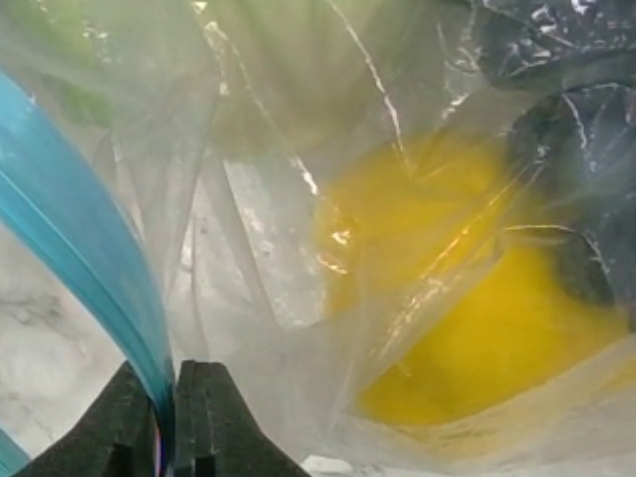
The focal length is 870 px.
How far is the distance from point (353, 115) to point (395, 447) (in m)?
0.098

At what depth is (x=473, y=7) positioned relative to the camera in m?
0.172

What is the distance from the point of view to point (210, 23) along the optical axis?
7.98 inches

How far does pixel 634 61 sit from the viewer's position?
163 mm

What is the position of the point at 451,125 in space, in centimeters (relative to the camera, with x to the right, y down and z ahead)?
(2.7, -2.3, 18.7)

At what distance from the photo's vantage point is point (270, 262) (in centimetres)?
24.7

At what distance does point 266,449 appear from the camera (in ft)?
0.335

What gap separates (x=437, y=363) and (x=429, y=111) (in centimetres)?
5.5

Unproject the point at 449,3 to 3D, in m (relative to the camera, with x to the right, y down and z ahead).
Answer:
(0.025, -0.046, 0.177)

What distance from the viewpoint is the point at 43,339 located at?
28.9 cm

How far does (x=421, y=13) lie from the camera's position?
0.182 meters

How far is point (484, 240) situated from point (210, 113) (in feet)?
0.250

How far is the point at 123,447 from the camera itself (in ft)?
0.324

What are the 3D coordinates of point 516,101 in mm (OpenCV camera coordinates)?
(38, -26, 175)

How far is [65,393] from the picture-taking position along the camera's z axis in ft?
0.953

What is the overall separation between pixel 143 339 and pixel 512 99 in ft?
0.291

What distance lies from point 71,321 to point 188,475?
0.202 m

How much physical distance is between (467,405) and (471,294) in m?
0.028
